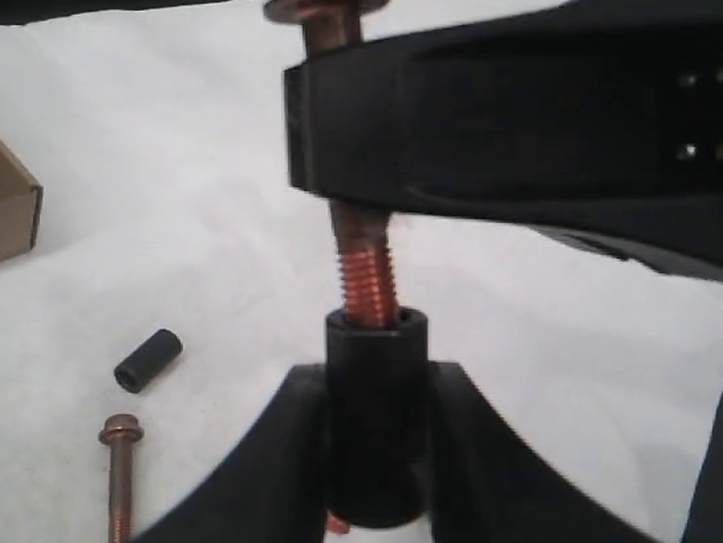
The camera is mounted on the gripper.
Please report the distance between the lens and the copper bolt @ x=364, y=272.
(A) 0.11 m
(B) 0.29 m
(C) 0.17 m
(A)

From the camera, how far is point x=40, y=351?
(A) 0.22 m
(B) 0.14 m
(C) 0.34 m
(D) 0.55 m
(C)

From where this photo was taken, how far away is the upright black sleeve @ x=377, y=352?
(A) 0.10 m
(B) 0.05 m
(A)

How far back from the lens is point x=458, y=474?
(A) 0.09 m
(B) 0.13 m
(A)

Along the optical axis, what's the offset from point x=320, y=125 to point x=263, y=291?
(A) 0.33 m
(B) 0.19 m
(A)

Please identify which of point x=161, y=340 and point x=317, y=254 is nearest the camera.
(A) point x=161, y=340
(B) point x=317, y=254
(A)

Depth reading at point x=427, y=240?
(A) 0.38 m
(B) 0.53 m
(B)

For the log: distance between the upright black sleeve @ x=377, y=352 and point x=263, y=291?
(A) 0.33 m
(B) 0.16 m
(A)

